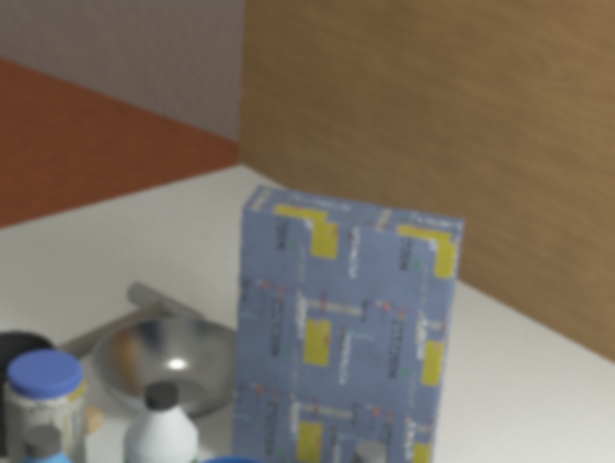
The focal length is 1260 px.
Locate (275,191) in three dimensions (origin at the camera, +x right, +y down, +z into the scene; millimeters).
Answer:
(-29, -38, 1217)

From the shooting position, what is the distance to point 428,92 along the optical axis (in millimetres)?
1661

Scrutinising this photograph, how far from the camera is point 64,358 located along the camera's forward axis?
1.200 m

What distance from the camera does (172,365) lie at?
1.457 m

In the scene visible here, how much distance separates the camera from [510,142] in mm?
1572

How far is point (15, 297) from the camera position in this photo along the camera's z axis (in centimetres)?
159.9

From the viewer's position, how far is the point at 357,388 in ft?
4.041

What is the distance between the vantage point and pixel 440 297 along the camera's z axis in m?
1.167

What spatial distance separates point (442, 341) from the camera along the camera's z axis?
46.69 inches

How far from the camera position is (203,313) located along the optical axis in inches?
60.63
